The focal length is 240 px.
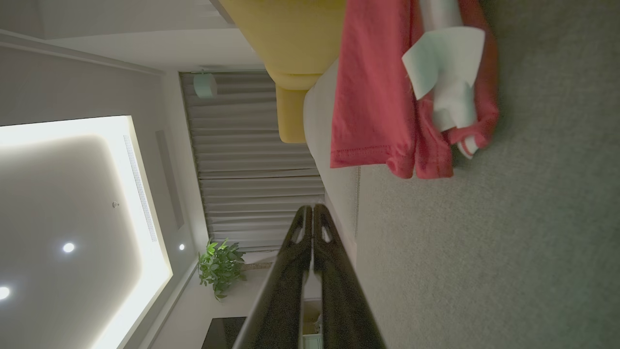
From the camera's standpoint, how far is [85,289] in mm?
2230

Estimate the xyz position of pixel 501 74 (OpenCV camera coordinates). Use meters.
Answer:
(0.100, -0.062, 0.121)

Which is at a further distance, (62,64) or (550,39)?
(62,64)

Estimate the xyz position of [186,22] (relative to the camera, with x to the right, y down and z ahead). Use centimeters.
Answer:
(-79.9, -110.7, 150.1)

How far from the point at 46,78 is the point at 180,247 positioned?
2709mm

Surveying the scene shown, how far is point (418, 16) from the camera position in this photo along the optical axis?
0.444 feet

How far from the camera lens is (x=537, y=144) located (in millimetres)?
106

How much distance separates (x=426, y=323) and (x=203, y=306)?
3.701 metres

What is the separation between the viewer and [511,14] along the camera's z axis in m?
0.112

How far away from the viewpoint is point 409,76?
14.3 cm

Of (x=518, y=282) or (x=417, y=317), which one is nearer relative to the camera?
(x=518, y=282)

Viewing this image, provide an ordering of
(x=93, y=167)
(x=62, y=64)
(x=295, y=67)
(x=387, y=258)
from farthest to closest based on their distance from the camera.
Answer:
(x=93, y=167), (x=62, y=64), (x=295, y=67), (x=387, y=258)

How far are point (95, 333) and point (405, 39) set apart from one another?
11.308 feet

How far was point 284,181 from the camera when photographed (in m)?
3.933

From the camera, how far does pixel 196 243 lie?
4.187m

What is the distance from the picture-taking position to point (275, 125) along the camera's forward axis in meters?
3.628

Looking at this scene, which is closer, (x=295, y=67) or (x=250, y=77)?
(x=295, y=67)

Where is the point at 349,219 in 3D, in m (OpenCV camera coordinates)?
(0.109, 0.072, 0.669)

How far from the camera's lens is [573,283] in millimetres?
94

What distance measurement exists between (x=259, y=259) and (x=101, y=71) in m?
3.247

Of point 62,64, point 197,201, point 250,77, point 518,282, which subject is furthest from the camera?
point 197,201

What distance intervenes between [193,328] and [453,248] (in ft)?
11.644

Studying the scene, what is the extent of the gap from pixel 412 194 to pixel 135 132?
3470 millimetres
